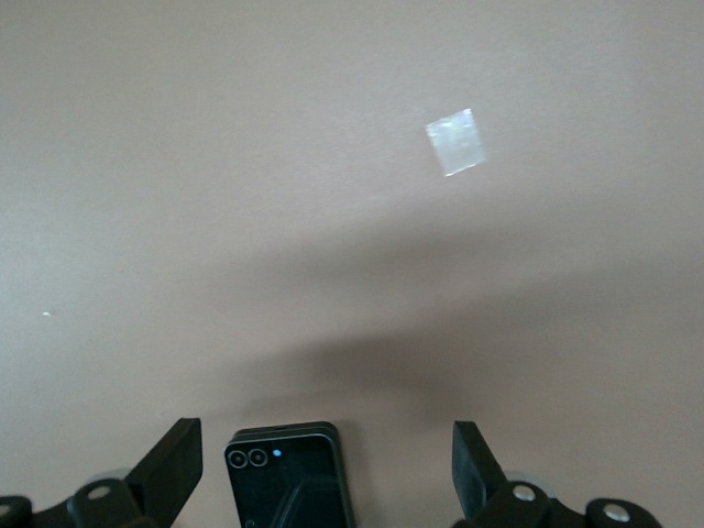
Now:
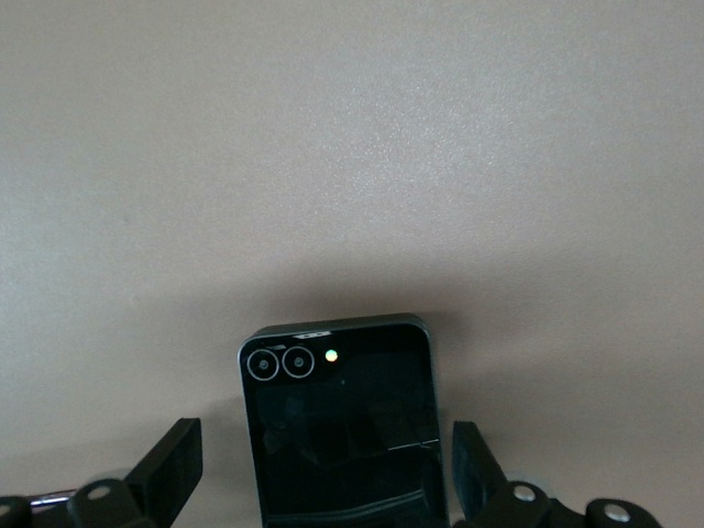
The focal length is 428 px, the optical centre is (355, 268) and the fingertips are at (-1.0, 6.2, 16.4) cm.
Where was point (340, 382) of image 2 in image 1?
[283, 467]
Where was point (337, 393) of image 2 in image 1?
[282, 473]
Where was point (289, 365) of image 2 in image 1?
[253, 459]
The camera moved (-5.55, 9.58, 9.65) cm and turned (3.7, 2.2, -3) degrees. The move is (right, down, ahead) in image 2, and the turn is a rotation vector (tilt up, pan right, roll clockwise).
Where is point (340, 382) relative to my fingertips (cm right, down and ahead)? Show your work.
In image 1: (283, 467)
Lens distortion: small
Corrected for the turn = (283, 467) rotated by (-3.7, -2.2, 3) degrees = (252, 499)
Disparity in y = 499 - 382 = 117 px
Pixels from centre = 499 - 268 = 231 px
Depth = (focal length * move down - pixels from centre * move ahead) / disparity = (428 * 9.58 - 231 * 9.65) / 117 = (4100.24 - 2229.15) / 117 = 1871.09 / 117 = 16.0 cm
Right of the camera = (x - centre x) * depth / focal length = (340 - 355) * 16.0 / 428 = -0.6 cm
Down from the camera = (y - centre y) * depth / focal length = (382 - 268) * 16.0 / 428 = 4.3 cm
From the fingertips = (right, down, depth) - fingertips = (-0.6, 4.3, 16.0) - (-1.0, 6.2, 16.4) = (0.4, -1.9, -0.4) cm
If I closed now, would that point be between the fingertips? no
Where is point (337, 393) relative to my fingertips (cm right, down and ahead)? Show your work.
In image 1: (282, 473)
Lens distortion: small
Corrected for the turn = (282, 473) rotated by (-3.7, -2.2, 3) degrees = (250, 505)
Disparity in y = 505 - 393 = 112 px
Pixels from centre = 505 - 268 = 237 px
Depth = (focal length * move down - pixels from centre * move ahead) / disparity = (428 * 9.58 - 237 * 9.65) / 112 = (4100.24 - 2287.05) / 112 = 1813.19 / 112 = 16.2 cm
Right of the camera = (x - centre x) * depth / focal length = (337 - 355) * 16.2 / 428 = -0.7 cm
Down from the camera = (y - centre y) * depth / focal length = (393 - 268) * 16.2 / 428 = 4.7 cm
From the fingertips = (right, down, depth) - fingertips = (-0.7, 4.7, 16.2) - (-1.0, 6.2, 16.4) = (0.3, -1.5, -0.2) cm
If I closed now, would that point be between the fingertips? maybe
